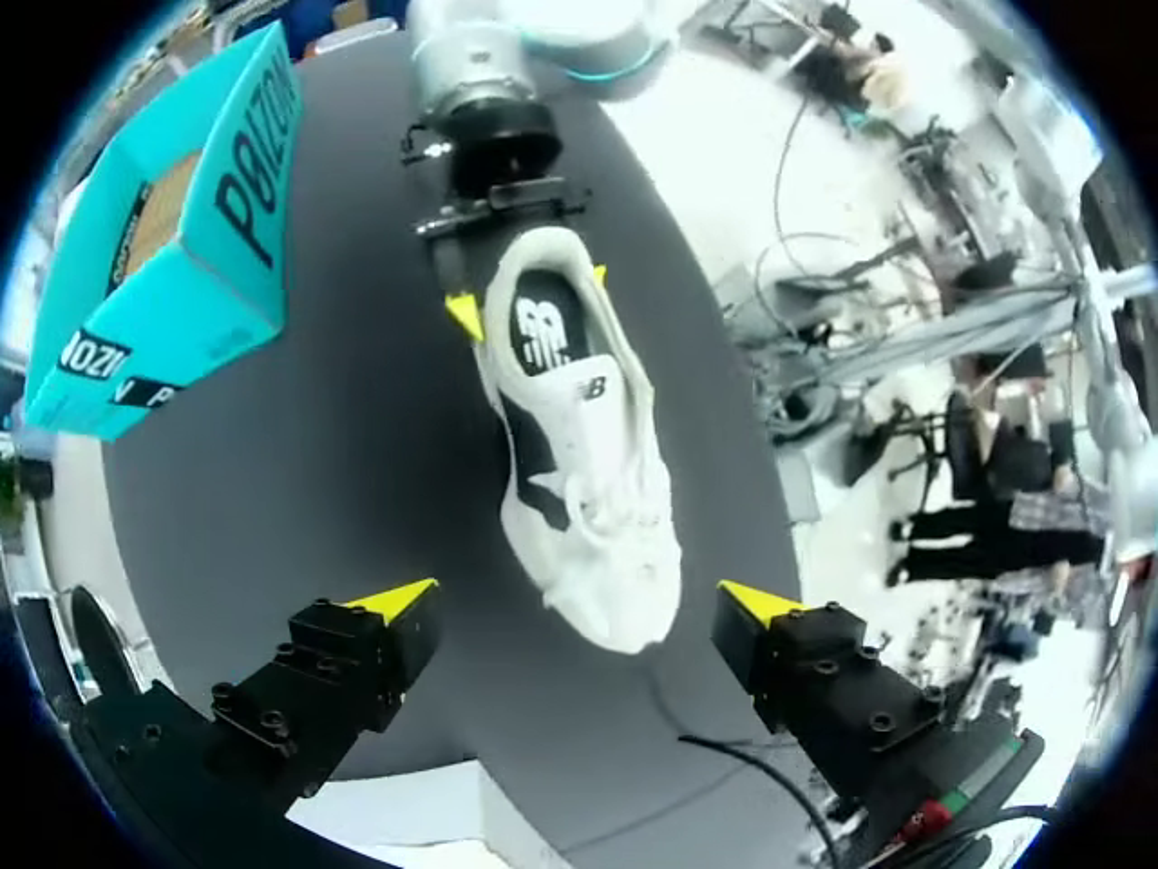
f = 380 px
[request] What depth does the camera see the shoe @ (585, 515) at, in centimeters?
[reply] roughly 21 centimeters
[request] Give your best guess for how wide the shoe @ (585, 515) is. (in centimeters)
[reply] roughly 9 centimeters
